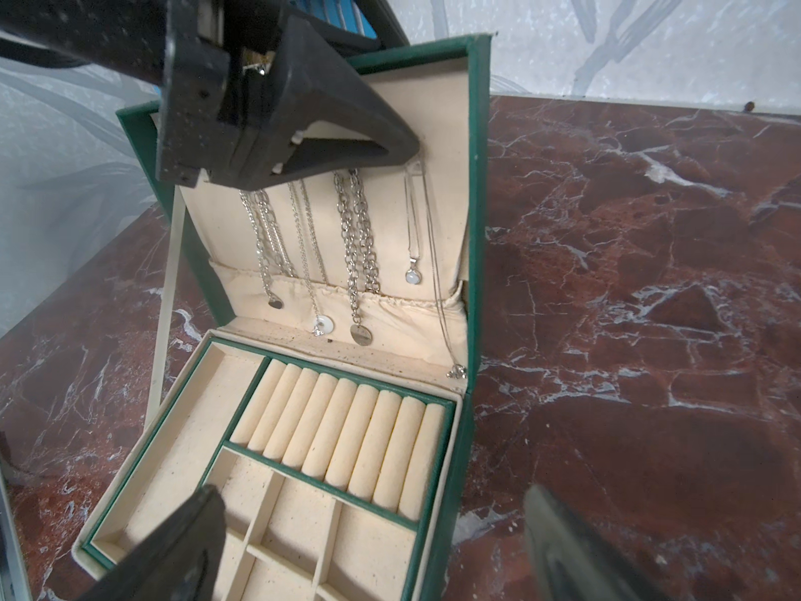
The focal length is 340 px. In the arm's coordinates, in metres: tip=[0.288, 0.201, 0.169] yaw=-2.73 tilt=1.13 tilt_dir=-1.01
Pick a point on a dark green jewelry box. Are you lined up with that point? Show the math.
Dark green jewelry box: pixel (466, 49)
Where the gripper would land if lowered straight down: (435, 536)
Offset right in the image: about 0.048 m
Offset up in the image: about 0.133 m
Image right, in the arm's axes = (cos(yaw), sin(yaw)) = (cos(-2.73), sin(-2.73)) = (-0.916, -0.400)
Image up, in the arm's axes = (-sin(yaw), cos(yaw)) = (0.400, -0.916)
Move = offset right * image right + offset up * image up = 0.048 * (-0.916, -0.400) + 0.133 * (0.400, -0.916) = (0.009, -0.141) m
New position = tip + move = (0.288, 0.201) + (0.009, -0.141) = (0.297, 0.060) m
Length of the move = sqrt(0.009^2 + (-0.141)^2) = 0.141 m
Lined up (within 0.02 m)? 0.141 >= 0.02, so no
